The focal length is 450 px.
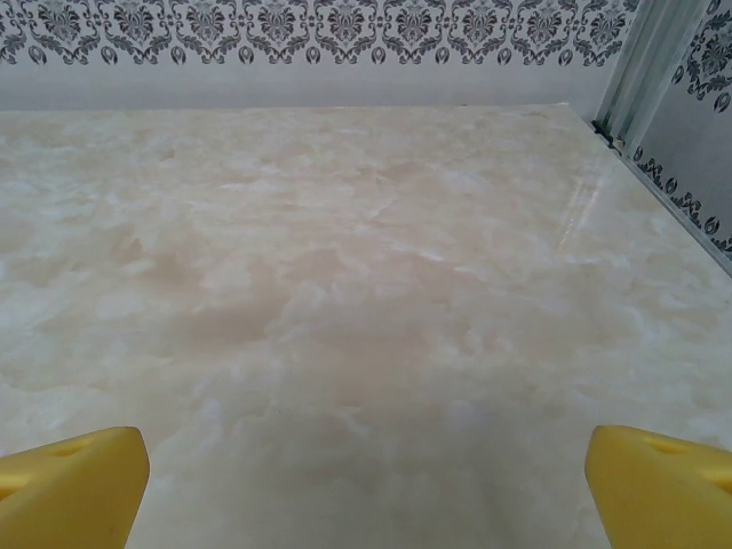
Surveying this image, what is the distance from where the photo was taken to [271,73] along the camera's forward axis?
0.414 meters

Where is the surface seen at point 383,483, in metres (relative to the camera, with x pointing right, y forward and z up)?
(0.007, 0.180, -0.082)

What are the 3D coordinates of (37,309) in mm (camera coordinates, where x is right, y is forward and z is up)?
(-176, 239, -16)

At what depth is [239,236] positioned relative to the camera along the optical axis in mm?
286

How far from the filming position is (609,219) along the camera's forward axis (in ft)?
1.026

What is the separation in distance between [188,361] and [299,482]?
82mm

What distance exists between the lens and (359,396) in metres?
0.208

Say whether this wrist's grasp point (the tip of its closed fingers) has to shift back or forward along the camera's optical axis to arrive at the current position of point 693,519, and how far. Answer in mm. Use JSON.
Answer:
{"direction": "back", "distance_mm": 27}

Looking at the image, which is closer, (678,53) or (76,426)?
(76,426)

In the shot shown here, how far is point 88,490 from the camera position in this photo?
0.075m

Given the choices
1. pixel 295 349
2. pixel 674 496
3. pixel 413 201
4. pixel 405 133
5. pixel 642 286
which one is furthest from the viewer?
pixel 405 133

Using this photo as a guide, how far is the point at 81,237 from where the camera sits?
0.281 metres

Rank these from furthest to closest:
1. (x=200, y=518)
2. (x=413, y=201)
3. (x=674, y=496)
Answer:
1. (x=413, y=201)
2. (x=200, y=518)
3. (x=674, y=496)

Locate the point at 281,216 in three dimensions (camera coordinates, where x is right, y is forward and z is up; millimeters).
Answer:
(-57, 302, 42)

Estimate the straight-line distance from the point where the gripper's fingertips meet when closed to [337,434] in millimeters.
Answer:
107

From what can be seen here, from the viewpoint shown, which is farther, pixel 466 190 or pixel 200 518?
pixel 466 190

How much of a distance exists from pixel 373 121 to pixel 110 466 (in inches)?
14.67

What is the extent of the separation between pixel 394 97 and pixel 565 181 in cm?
18.6

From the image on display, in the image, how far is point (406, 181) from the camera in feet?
1.109

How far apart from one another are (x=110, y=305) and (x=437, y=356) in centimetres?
17.6

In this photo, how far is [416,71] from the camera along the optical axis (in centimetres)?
42.3

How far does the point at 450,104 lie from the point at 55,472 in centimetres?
44.8

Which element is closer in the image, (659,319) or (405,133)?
(659,319)

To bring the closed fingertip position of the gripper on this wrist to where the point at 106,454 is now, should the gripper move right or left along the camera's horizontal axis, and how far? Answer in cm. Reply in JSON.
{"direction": "left", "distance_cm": 4.7}

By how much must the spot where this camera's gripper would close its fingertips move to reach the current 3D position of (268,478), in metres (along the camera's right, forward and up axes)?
(-0.040, 0.087, -0.045)

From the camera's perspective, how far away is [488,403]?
0.208 meters

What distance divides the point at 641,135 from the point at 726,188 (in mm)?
115
